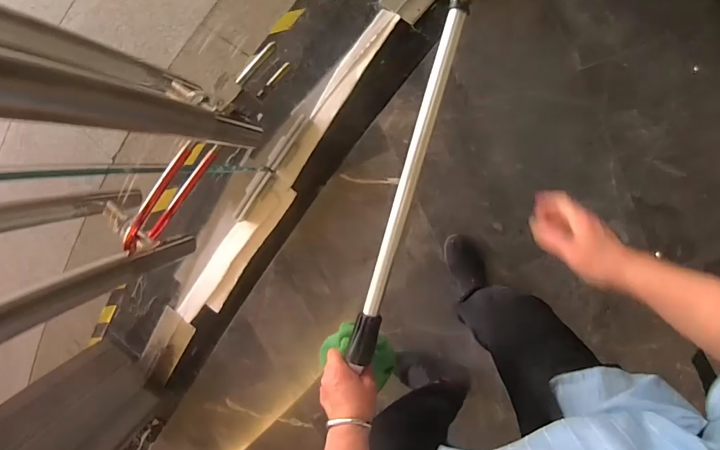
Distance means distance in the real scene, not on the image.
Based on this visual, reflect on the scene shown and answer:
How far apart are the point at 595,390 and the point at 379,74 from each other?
937mm

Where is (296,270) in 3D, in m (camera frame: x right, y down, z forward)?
(-0.182, 0.128, 1.195)

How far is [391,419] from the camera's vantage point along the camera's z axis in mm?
700

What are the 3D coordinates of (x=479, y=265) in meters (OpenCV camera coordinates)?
(0.323, 0.110, 1.119)

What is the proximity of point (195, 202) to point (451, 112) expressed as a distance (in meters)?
0.749

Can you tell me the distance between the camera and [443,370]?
3.872 ft

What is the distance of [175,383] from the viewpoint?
1272mm

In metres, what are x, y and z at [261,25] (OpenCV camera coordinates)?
(-0.299, -0.584, 1.129)

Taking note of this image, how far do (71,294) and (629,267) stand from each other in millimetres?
588

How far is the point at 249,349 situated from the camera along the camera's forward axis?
1241 millimetres

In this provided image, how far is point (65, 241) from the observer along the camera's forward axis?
1193mm

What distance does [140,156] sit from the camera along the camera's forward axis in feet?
3.902

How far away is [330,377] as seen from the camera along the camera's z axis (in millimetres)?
566

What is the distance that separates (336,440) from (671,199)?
1.238 m

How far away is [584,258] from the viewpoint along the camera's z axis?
1.450 ft

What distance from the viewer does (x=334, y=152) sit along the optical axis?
1.140m
